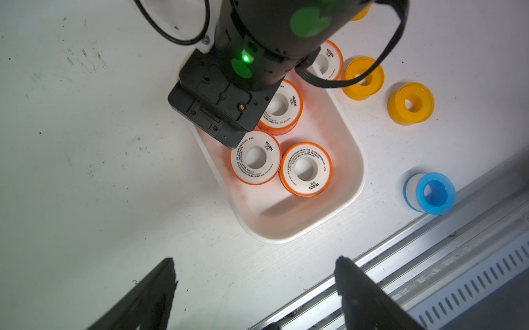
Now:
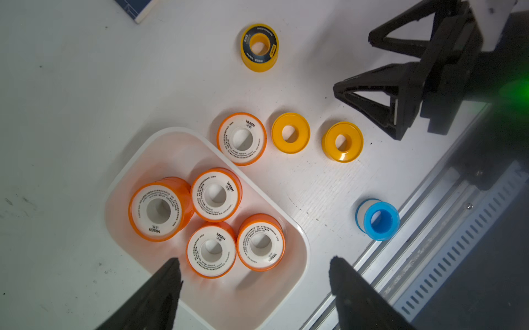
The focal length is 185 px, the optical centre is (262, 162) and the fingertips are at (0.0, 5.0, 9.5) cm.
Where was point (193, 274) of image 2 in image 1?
[230, 173]
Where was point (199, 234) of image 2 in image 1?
[249, 136]
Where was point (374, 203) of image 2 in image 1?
[430, 174]
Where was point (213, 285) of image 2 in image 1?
[245, 195]
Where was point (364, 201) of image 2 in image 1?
[417, 173]
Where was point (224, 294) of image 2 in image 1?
[250, 212]
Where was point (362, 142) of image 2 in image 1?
[432, 108]
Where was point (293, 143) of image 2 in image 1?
[364, 87]
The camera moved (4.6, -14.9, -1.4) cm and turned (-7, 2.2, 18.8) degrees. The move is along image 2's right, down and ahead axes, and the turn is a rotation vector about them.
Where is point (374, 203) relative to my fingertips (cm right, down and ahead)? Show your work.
Same point in image 1: (430, 174)
Lens distortion: small
With the camera's turn undone = (430, 174) rotated by (7, -2.2, -18.8) degrees = (412, 99)
Disparity in y = 99 - 203 = -104 px
Pixels from centre = 99 - 162 = -63 px
Depth = (focal length × move down - pixels from centre × move ahead) / disparity = (185 × (-14.9) - (-63) × (-1.4)) / (-104) = (-2756.5 - 88.2) / (-104) = -2844.7 / (-104) = 27.4 cm
Right of the camera ≈ 16.7 cm
Down from the camera ≈ 5.7 cm
From the fingertips = (right, down, depth) - fingertips = (16.7, 5.7, 27.4) - (0.0, 5.0, 9.5) = (16.7, 0.7, 17.9) cm
Between the fingers? no
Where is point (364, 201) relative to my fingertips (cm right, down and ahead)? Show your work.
Same point in image 1: (417, 173)
Lens distortion: small
With the camera's turn undone = (417, 173) rotated by (7, -2.2, -18.8) degrees = (400, 102)
Disparity in y = 102 - 201 = -99 px
Pixels from centre = 102 - 162 = -60 px
Depth = (focal length × move down - pixels from centre × move ahead) / disparity = (185 × (-14.9) - (-60) × (-1.4)) / (-99) = (-2756.5 - 84) / (-99) = -2840.5 / (-99) = 28.7 cm
Right of the camera ≈ 15.9 cm
Down from the camera ≈ 5.6 cm
From the fingertips = (right, down, depth) - fingertips = (15.9, 5.6, 28.7) - (0.0, 5.0, 9.5) = (15.9, 0.6, 19.2) cm
Between the fingers? no
